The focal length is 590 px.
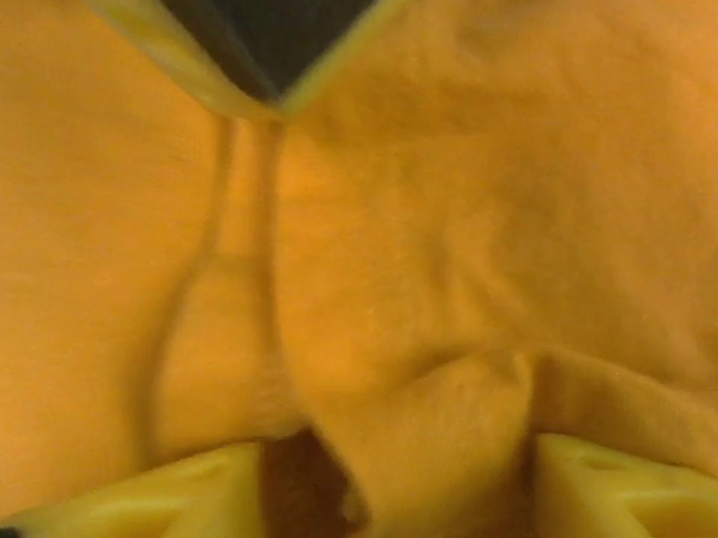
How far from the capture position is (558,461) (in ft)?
0.266

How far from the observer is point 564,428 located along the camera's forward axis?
93mm

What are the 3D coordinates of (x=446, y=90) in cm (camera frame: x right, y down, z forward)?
(1.7, -3.4, 10.9)

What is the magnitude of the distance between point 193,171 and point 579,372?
0.248ft

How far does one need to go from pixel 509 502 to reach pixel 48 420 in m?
0.075

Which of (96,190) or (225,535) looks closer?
(225,535)

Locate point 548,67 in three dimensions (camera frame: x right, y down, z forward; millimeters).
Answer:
(37, -40, 111)

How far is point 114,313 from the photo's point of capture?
10.1 cm

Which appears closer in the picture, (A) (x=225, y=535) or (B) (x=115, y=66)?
(A) (x=225, y=535)

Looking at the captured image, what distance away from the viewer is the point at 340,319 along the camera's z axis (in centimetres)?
9.6

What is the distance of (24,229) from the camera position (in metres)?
0.102

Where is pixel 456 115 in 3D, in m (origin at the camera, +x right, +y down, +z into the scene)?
(0.019, -0.029, 0.110)

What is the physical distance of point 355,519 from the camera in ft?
0.294

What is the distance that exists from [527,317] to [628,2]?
7.1 centimetres

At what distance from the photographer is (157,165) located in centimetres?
10.7

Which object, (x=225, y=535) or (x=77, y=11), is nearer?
(x=225, y=535)

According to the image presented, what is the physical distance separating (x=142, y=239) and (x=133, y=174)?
13 millimetres

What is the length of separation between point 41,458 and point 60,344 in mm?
18

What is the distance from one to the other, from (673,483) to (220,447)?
0.207 ft

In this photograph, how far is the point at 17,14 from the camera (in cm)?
10.9

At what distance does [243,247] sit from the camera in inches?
3.94
